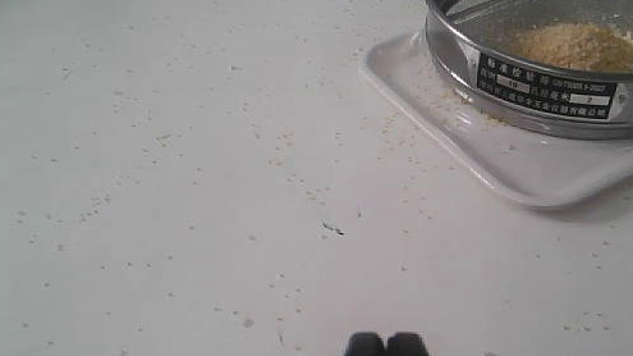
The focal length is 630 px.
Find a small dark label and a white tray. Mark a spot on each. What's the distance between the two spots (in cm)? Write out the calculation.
Small dark label: at (528, 89), depth ~ 34.2 cm
White tray: at (535, 169), depth ~ 34.5 cm
Gap in the image plane ~ 4.4 cm
Depth gap = 34.5 - 34.2 = 0.3 cm
Straight-line distance = sqrt(gap in the image plane**2 + depth gap**2) = sqrt(4.4**2 + 0.3**2) = 4.4 cm
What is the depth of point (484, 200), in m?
0.332
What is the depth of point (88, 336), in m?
0.273
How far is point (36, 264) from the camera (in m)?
0.306
